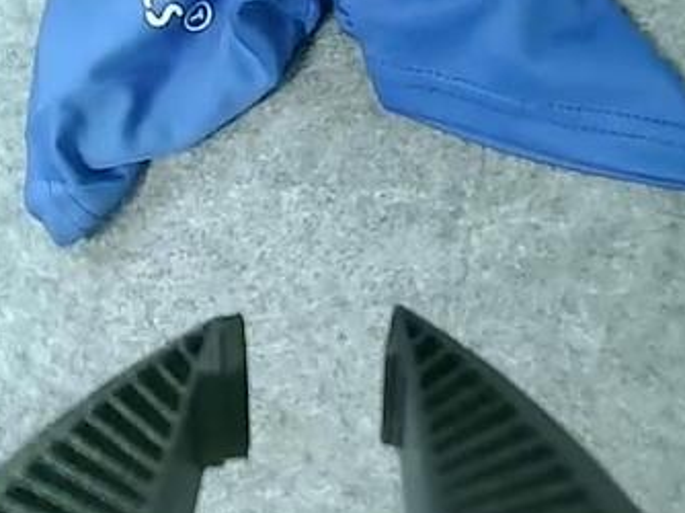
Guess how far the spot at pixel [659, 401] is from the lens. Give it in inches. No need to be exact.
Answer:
11 inches
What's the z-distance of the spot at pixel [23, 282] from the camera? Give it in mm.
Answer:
371 millimeters
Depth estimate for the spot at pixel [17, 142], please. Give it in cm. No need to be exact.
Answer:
38 centimeters
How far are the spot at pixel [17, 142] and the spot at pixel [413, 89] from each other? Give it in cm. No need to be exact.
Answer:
18 centimeters
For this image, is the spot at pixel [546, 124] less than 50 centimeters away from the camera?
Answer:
yep
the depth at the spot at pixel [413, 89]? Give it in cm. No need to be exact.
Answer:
30 centimeters
